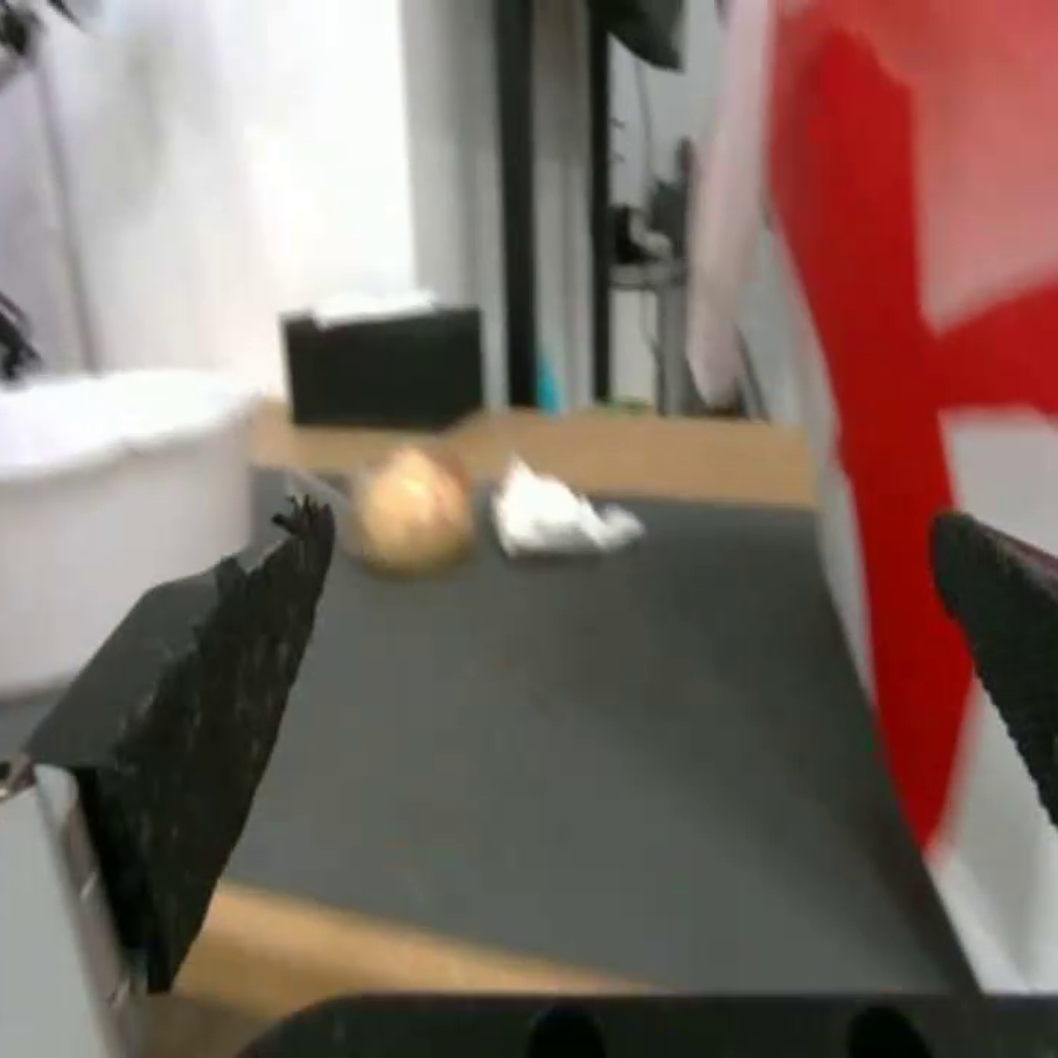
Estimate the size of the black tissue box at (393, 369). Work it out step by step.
Real span ~ 22.1 cm
Edges: (288, 374), (482, 366)
Span in pixels = sqrt((482 - 288)**2 + (374 - 366)**2) = 194 px
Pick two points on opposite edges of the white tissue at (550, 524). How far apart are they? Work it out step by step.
Real span ~ 8.6 cm
Edges: (494, 498), (605, 550)
Span in pixels = sqrt((605 - 494)**2 + (550 - 498)**2) = 123 px
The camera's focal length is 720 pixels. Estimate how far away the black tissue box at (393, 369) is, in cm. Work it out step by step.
Depth = focal length * real span / span in pixels = 720 * 22.1 / 194 = 82.0 cm
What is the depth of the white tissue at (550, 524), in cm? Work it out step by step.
Depth = focal length * real span / span in pixels = 720 * 8.6 / 123 = 50.3 cm
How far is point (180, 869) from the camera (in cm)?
8.1
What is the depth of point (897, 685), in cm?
23.3
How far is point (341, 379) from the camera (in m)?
0.80
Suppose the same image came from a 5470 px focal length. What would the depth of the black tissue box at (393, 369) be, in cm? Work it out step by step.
Depth = focal length * real span / span in pixels = 5470 * 22.1 / 194 = 623.1 cm
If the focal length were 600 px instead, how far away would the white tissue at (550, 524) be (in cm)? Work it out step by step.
Depth = focal length * real span / span in pixels = 600 * 8.6 / 123 = 42.0 cm
